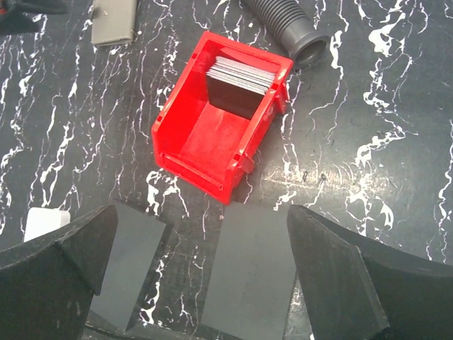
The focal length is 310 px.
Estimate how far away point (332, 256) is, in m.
0.098
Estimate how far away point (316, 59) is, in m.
0.404
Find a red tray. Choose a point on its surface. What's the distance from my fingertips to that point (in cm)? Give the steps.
Where the fingertips would meet: pixel (201, 212), depth: about 14.9 cm
Red tray: pixel (205, 139), depth: about 44.0 cm
Forward = object depth - fingertip depth = 44.0 - 14.9 = 29.1 cm
Right of the fingertips: about 0.3 cm
Down from the fingertips: about -6.7 cm
Straight-line distance = sqrt(forward^2 + right^2 + down^2) = sqrt(29.1^2 + 0.3^2 + (-6.7)^2) = 29.9 cm
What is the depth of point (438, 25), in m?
0.363
